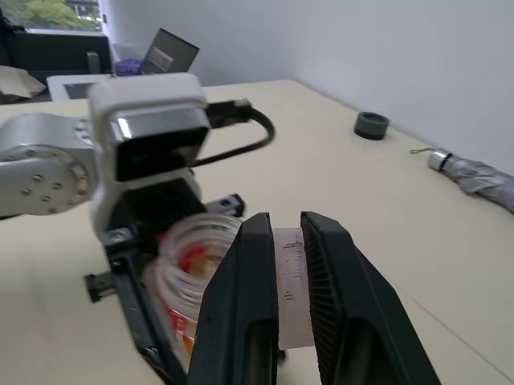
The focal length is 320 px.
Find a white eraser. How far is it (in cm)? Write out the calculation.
Position in the image: (291, 284)
Endpoints: (290, 228), (296, 347)
Span in the image = √((296 − 290)² + (347 − 228)²) = 119 px
Physical span ≈ 3.2 cm
Distance from the camera = focal length × physical span / span in the image = 320 × 3.2 / 119 = 8.6 cm
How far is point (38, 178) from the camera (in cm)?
19.5
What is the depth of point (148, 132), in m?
0.126
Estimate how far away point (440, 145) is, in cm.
63.3
